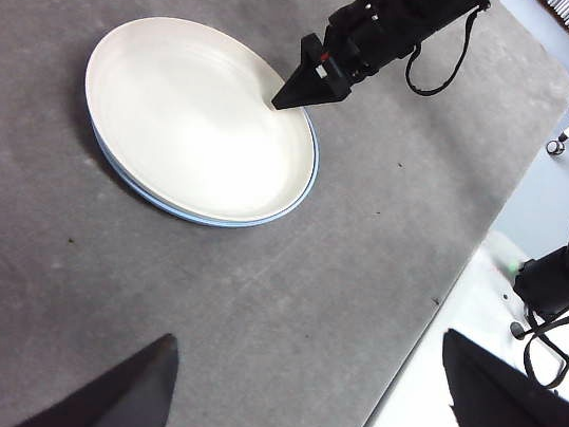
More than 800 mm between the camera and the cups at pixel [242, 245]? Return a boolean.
I don't see any cups in this image.
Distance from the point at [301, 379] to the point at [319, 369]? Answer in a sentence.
Measured point to point, the point at [319, 369] and the point at [301, 379] are 18 mm apart.
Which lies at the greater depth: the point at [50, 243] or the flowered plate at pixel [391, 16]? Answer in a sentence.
I can't spot any flowered plate.
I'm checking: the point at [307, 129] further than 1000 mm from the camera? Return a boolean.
False
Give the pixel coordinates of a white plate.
[194, 113]
